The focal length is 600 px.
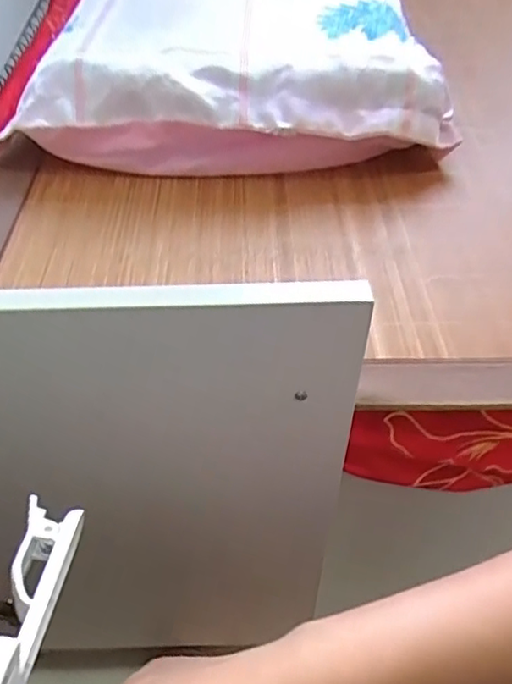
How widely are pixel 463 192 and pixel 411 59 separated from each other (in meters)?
0.125

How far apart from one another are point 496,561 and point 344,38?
0.489 m

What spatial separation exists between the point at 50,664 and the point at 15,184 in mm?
545

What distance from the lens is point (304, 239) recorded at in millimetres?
524

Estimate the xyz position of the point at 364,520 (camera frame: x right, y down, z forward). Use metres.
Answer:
(0.089, 0.146, 0.476)

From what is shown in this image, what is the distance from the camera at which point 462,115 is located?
67.3cm

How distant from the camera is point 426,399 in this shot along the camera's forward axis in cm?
39.3

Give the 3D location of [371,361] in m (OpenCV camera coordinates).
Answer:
(0.081, 0.015, 0.424)

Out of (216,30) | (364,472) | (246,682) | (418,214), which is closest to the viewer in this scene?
(246,682)

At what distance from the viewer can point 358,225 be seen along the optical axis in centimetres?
54.1

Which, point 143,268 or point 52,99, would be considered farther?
point 52,99

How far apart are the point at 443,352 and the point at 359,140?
0.781 ft

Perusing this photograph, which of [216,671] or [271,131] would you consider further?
[271,131]

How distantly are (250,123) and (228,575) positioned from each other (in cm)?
40.5

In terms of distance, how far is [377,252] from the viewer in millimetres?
511

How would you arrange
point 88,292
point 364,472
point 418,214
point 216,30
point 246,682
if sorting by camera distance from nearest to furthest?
point 246,682, point 88,292, point 364,472, point 418,214, point 216,30

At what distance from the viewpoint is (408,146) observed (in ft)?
1.948

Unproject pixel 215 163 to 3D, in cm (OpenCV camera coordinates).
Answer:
(-3.8, -16.2, 58.6)

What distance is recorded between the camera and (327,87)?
1.841ft

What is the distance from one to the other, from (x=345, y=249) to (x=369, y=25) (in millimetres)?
238

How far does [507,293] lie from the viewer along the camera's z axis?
49.0 cm

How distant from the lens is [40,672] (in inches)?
25.76

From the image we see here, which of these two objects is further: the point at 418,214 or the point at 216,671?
the point at 418,214
